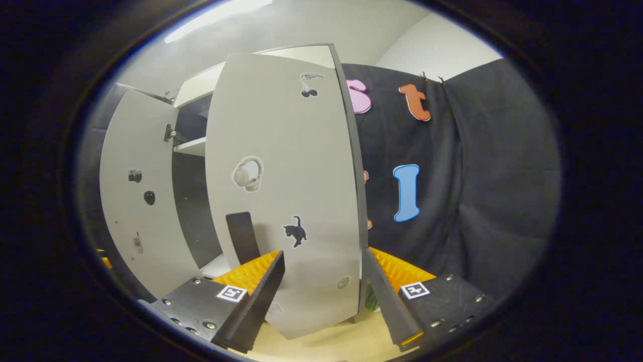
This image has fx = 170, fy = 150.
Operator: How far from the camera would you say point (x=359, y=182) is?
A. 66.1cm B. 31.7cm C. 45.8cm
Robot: B. 31.7cm
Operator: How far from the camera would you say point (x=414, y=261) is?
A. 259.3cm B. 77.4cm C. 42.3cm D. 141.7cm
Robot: B. 77.4cm
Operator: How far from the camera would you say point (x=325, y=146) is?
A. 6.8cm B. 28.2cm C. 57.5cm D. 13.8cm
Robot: B. 28.2cm
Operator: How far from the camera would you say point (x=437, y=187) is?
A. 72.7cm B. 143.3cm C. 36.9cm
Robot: A. 72.7cm
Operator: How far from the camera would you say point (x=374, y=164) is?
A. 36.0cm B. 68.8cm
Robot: B. 68.8cm
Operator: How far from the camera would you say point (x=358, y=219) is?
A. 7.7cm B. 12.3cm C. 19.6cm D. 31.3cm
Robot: D. 31.3cm
